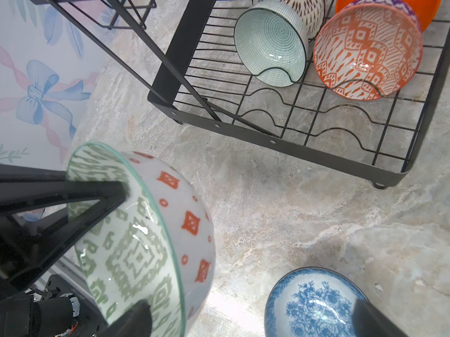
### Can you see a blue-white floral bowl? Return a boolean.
true

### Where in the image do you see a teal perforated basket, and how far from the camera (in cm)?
I don't see a teal perforated basket.

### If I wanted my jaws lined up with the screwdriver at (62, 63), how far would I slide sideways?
I don't see the screwdriver anywhere in the frame.

